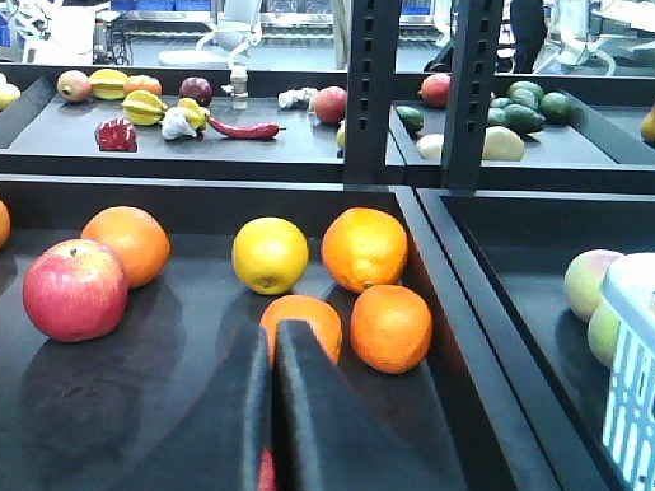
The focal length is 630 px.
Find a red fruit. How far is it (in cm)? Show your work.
Pixel: (330, 101)
Endpoints: (330, 87), (330, 122)
Size in pixels = 122 - 87 = 35 px
Actual size ≈ 7.6 cm
Depth = focal length · actual size / size in pixels = 630 · 7.6 / 35 = 136.8 cm
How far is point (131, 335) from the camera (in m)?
0.618
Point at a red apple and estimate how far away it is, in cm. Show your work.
Pixel: (75, 285)
Endpoints: (23, 290), (127, 290)
Size in pixels = 127 - 23 = 104 px
Actual size ≈ 9.2 cm
Depth = focal length · actual size / size in pixels = 630 · 9.2 / 104 = 55.7 cm
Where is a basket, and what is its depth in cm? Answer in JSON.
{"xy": [649, 411], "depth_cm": 38.9}
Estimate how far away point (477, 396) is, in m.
0.441
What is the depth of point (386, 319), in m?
0.538
